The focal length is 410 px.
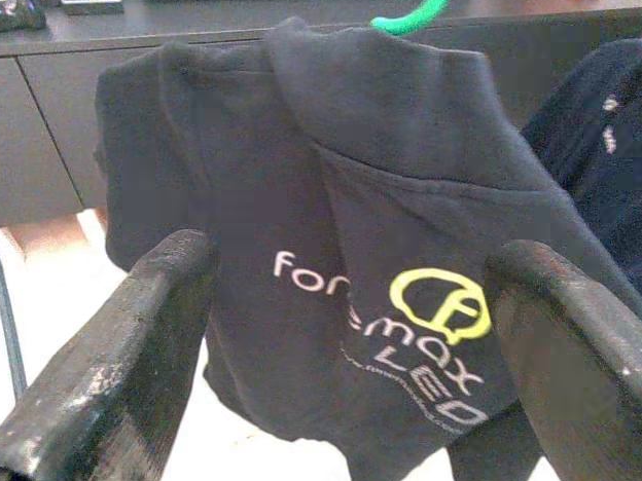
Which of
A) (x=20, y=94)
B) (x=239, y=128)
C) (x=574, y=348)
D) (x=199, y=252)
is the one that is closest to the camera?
(x=574, y=348)

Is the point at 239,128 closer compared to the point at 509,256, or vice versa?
the point at 509,256

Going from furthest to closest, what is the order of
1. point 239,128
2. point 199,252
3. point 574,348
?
point 239,128, point 199,252, point 574,348

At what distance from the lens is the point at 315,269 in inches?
10.89

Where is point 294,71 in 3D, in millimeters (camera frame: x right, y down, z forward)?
(-11, -68, 169)

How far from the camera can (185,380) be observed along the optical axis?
0.079m

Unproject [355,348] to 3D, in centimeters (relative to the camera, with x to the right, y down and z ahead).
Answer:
(2.6, 8.1, 31.2)

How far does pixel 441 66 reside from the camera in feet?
0.483

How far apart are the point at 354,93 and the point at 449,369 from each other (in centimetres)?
20.2

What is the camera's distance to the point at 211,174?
0.759 ft

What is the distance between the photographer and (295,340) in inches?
13.55

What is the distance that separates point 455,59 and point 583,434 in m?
0.123

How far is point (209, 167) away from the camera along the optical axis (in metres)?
0.228

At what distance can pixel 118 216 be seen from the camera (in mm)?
265

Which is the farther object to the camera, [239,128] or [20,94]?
[20,94]

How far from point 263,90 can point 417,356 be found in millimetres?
197

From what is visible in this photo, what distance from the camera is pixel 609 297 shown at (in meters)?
0.071

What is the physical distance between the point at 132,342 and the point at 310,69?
135 millimetres

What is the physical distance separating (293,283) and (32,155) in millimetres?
653

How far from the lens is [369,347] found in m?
0.300

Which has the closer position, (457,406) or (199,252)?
(199,252)

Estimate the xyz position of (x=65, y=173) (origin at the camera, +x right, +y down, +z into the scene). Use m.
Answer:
(-0.464, -0.122, 0.752)

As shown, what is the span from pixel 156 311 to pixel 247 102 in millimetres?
154
